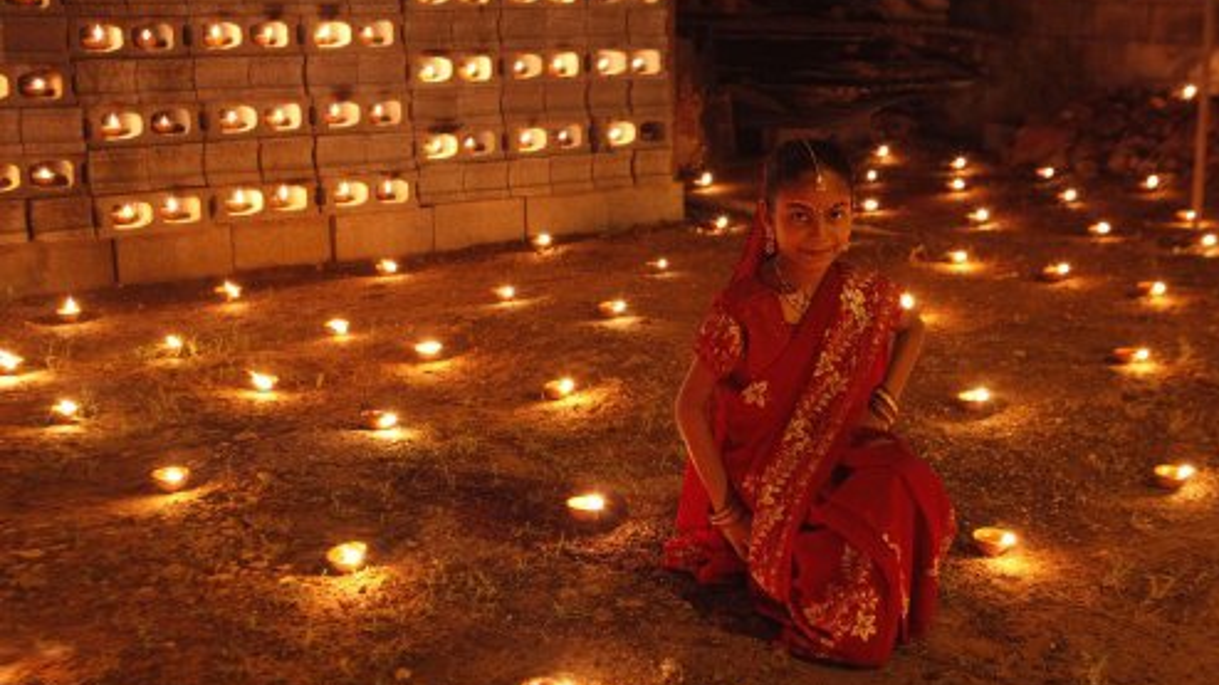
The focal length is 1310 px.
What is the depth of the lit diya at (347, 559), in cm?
436.3
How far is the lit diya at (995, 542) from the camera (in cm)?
452.0
